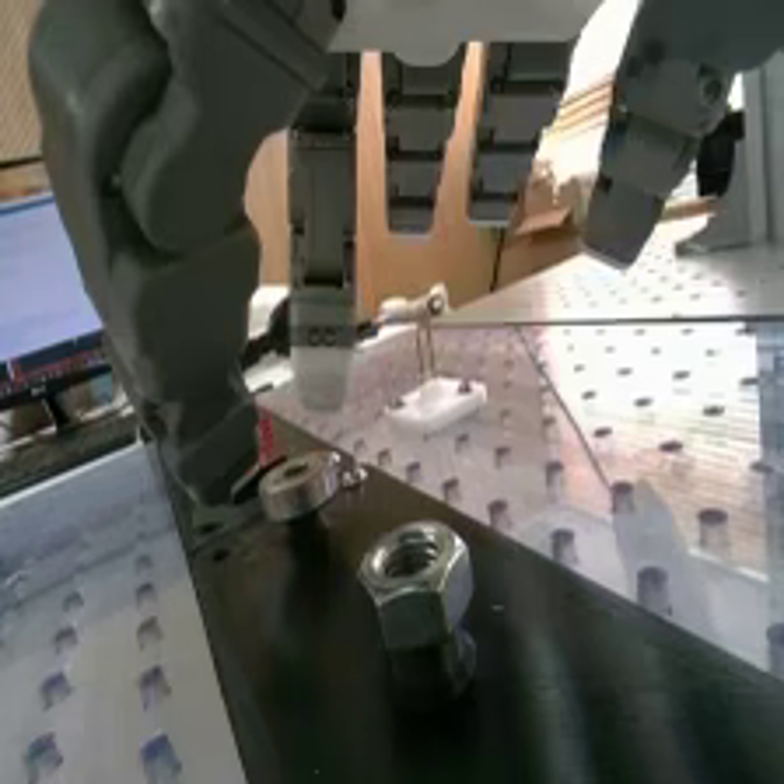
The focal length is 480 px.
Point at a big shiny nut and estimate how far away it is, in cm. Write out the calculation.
Location: (418, 579)
Endpoints: (374, 601), (469, 566)
Apparent span = √((469 - 374)² + (601 - 566)²) = 101 px
True span ≈ 1.7 cm
Depth = focal length × true span / apparent span = 480 × 1.7 / 101 = 8.1 cm
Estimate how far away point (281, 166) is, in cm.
248.3
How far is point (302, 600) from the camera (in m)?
0.120
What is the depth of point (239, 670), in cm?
10.5
